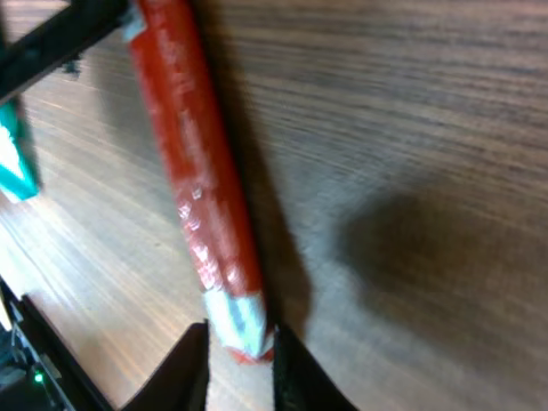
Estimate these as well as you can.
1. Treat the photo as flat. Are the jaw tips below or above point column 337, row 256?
The jaw tips appear below point column 337, row 256 in the photo.
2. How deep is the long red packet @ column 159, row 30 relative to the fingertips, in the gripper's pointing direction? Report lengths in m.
Looks like 0.034 m.
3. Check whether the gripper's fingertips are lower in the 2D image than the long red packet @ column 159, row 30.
Yes.
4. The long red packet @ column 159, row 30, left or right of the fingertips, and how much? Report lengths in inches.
0.8 in to the left, roughly.
